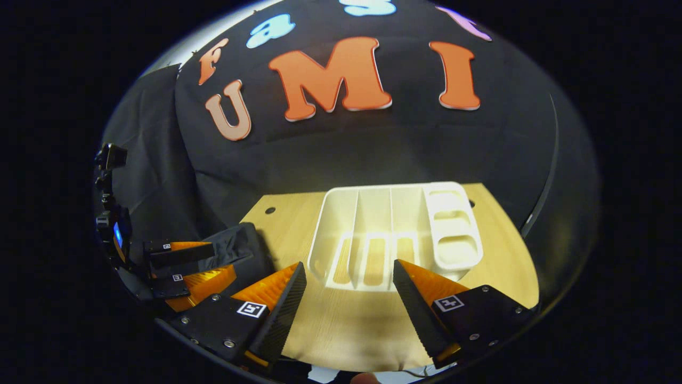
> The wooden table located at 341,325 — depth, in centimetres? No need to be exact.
27
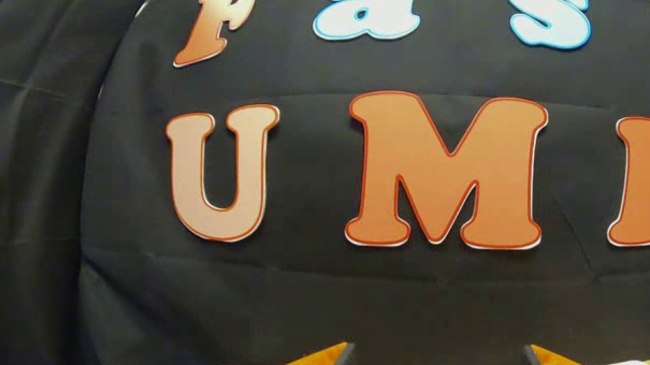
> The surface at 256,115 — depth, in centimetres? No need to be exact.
73
